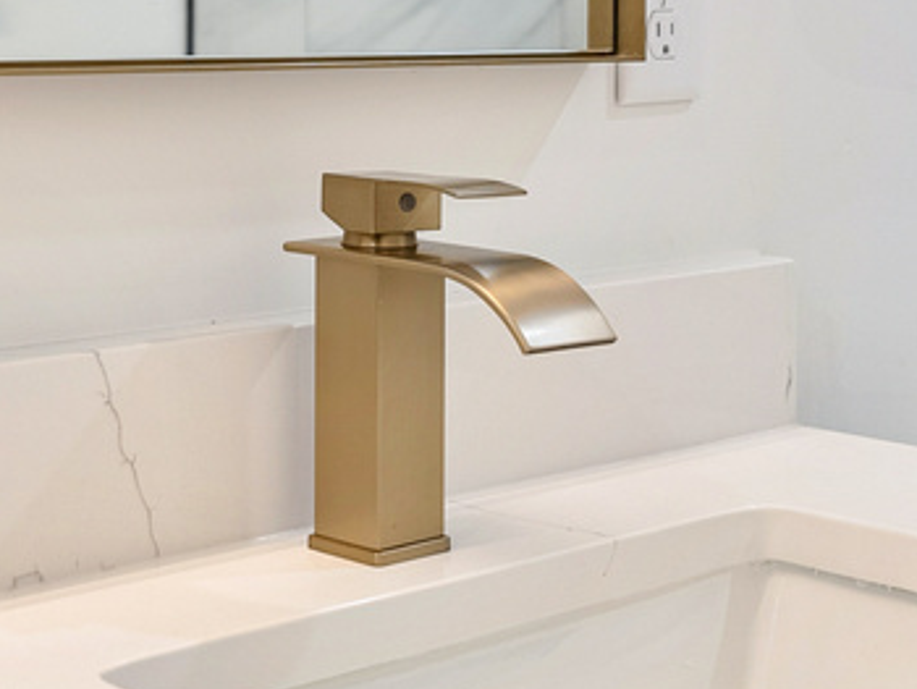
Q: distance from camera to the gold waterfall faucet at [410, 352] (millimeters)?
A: 1263 mm
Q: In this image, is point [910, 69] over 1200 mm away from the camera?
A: yes
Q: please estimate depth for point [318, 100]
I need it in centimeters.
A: 136.0 cm
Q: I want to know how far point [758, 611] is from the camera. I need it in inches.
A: 53.2 in
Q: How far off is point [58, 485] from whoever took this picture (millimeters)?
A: 1230 mm
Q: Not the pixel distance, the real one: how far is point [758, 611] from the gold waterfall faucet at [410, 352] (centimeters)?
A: 21.7 cm
